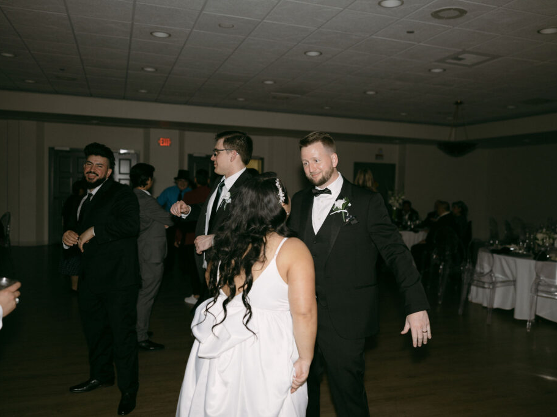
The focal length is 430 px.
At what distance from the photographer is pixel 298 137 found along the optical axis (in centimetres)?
1242

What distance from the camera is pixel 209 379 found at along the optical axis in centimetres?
178

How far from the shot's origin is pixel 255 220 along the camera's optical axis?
5.89ft

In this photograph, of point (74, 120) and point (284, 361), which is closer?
point (284, 361)

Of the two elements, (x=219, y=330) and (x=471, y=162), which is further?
(x=471, y=162)

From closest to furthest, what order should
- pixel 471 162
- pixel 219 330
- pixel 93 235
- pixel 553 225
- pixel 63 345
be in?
pixel 219 330 < pixel 93 235 < pixel 63 345 < pixel 553 225 < pixel 471 162

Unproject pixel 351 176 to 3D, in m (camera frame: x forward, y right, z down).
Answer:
(13.57, 2.29, -1.00)

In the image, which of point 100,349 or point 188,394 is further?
point 100,349

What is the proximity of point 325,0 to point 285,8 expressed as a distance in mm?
457

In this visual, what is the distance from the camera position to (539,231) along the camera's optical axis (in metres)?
6.16

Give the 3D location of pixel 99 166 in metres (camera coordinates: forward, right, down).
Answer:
(3.10, -1.26, -0.29)

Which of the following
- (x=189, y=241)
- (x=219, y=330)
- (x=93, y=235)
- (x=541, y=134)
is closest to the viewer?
(x=219, y=330)

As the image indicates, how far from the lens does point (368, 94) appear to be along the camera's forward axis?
27.2ft

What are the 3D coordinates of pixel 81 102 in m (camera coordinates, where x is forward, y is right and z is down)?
(9.26, -4.15, -2.24)

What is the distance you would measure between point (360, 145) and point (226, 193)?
37.2 ft

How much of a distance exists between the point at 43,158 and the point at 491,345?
10856mm

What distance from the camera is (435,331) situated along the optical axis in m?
4.92

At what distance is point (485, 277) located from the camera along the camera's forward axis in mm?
5714

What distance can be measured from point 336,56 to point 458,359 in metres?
4.12

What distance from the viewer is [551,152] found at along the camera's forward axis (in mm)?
12102

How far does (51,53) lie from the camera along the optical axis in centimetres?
621

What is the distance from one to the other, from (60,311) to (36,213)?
659 cm

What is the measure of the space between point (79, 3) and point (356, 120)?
7.81m
